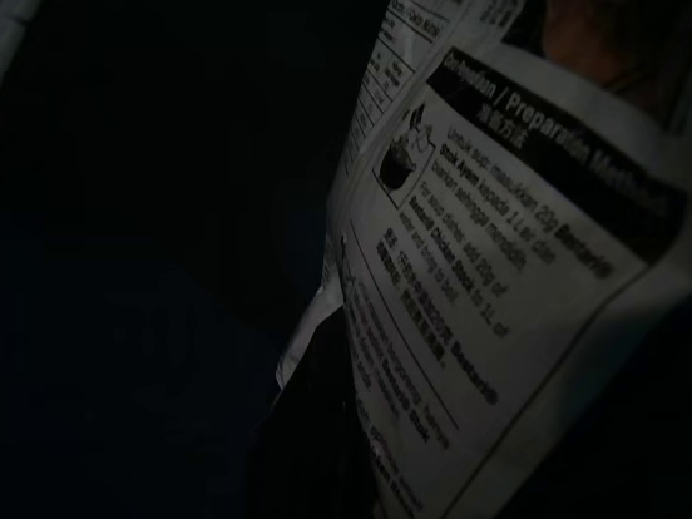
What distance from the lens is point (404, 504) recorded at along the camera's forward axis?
6.5 centimetres

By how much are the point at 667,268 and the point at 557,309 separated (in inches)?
0.57

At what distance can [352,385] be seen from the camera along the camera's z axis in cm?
7.4

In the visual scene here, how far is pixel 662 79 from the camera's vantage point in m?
0.064

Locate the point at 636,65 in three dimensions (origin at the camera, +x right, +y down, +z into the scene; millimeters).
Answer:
(39, -26, 67)

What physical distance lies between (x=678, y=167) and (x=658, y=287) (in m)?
0.015

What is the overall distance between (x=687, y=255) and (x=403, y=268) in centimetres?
3.4

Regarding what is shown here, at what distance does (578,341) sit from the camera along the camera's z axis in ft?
0.212

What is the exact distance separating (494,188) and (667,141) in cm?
2.2

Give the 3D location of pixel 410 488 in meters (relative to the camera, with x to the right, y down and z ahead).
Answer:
(0.008, 0.029, 0.064)

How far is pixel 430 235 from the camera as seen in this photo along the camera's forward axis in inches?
2.67

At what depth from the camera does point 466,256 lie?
0.208 feet

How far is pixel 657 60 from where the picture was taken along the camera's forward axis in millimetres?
65

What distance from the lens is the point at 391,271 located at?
0.072 meters

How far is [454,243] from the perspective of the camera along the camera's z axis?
6.5cm

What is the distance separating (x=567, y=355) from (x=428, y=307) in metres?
0.020

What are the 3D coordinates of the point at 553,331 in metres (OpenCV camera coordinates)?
(0.028, 0.010, 0.067)
